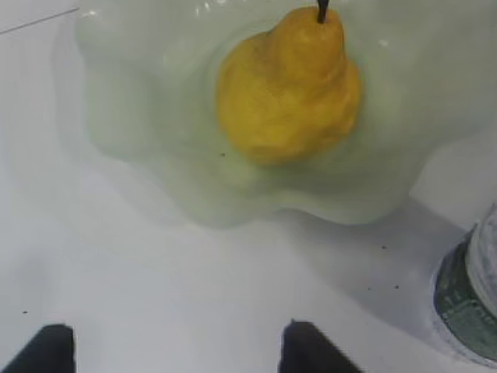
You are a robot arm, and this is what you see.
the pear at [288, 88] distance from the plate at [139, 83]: 10.0 centimeters
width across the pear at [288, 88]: 7.2 centimeters
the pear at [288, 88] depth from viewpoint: 29.9 centimeters
